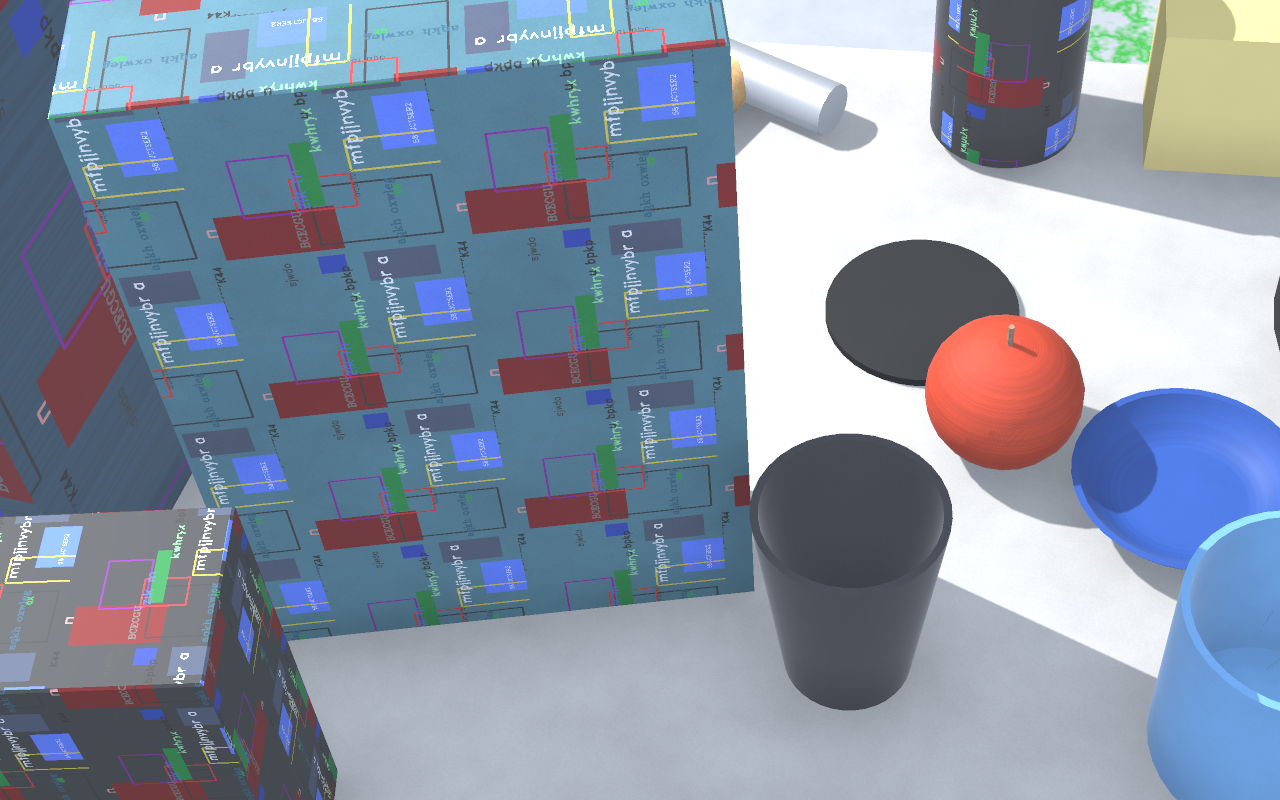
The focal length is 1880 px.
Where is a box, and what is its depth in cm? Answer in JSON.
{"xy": [432, 290], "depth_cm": 61.6}
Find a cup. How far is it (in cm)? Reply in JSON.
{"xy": [849, 541], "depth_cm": 72.7}
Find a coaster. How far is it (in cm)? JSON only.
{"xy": [911, 304], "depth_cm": 85.2}
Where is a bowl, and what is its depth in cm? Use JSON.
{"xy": [1175, 470], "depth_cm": 78.1}
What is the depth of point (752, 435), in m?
0.815
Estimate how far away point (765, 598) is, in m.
0.760
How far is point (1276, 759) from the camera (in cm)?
63.2
